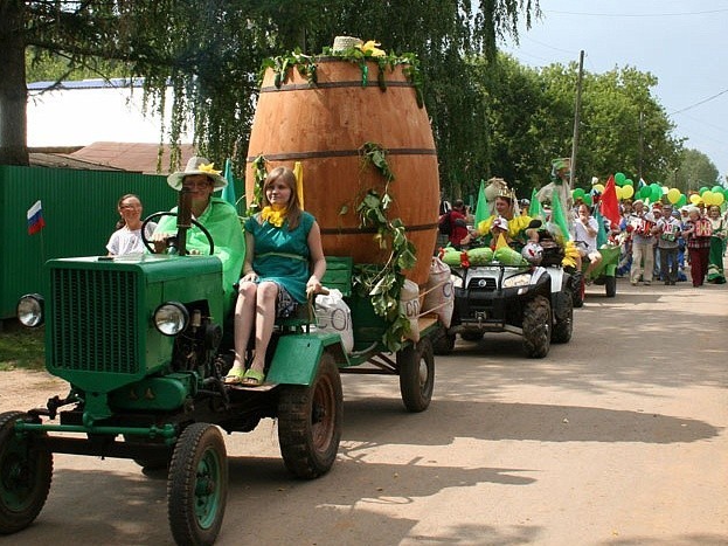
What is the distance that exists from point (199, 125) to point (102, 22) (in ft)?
8.69

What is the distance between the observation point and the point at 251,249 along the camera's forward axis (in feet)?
24.9

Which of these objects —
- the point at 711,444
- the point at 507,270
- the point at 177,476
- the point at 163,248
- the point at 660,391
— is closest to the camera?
the point at 177,476

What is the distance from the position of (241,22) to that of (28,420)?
10892mm

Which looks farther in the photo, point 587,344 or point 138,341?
point 587,344

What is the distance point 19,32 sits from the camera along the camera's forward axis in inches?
615

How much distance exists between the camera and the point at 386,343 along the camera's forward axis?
847 centimetres

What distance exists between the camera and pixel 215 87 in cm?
1704

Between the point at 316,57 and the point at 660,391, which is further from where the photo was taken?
the point at 660,391

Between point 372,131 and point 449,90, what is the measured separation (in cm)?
1364

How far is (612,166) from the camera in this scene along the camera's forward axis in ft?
219

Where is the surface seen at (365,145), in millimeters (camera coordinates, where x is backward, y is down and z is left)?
(-8274, -931, -8)

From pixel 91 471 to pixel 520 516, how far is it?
280 centimetres

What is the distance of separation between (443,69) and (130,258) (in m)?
16.4

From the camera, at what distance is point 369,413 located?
372 inches

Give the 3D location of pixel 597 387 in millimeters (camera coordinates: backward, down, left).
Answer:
(-10845, 1095, -2235)

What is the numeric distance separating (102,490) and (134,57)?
35.6ft

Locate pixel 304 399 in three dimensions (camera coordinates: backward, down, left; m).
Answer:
(-6.75, 0.75, 0.36)

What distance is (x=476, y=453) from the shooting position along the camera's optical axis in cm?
788

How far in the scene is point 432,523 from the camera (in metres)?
6.14

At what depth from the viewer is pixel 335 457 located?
7.44m

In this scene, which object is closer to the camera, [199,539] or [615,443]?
[199,539]

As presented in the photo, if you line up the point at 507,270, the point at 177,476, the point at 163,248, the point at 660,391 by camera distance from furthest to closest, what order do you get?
the point at 507,270
the point at 660,391
the point at 163,248
the point at 177,476
